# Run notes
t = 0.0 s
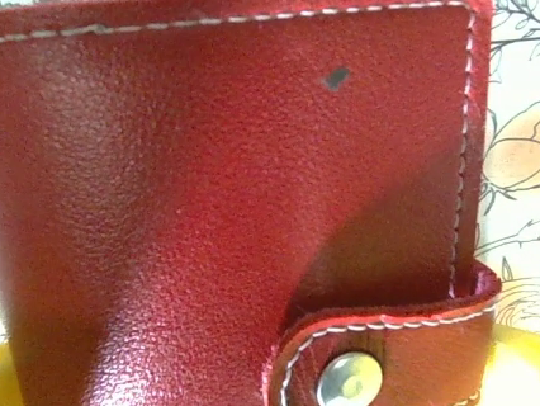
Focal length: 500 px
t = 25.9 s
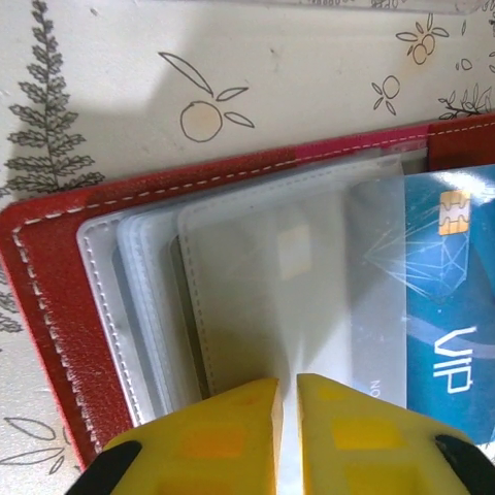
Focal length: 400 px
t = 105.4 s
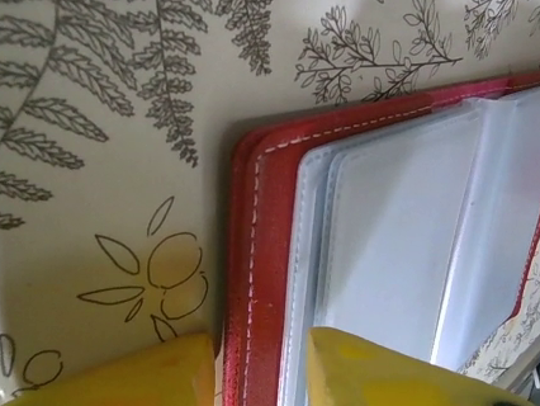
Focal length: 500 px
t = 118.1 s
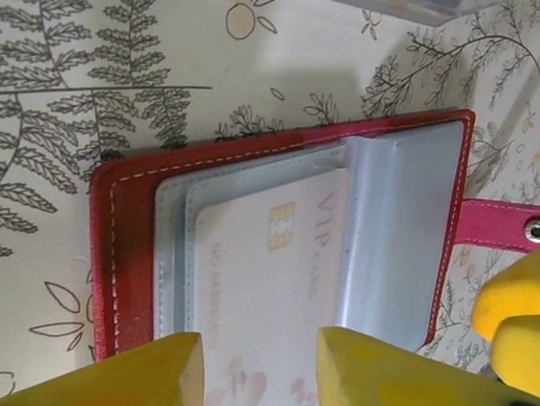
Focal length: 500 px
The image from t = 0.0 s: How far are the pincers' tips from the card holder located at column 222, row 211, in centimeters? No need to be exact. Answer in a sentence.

It's 4 cm.

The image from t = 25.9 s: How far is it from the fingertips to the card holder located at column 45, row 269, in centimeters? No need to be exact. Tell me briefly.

Close to 6 cm.

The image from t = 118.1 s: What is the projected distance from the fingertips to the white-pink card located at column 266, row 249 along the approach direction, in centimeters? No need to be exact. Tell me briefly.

Roughly 3 cm ahead of the tips.

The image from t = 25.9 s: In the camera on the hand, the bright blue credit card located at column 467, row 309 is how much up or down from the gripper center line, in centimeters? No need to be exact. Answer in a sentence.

That's 1 cm up, gripper frame.

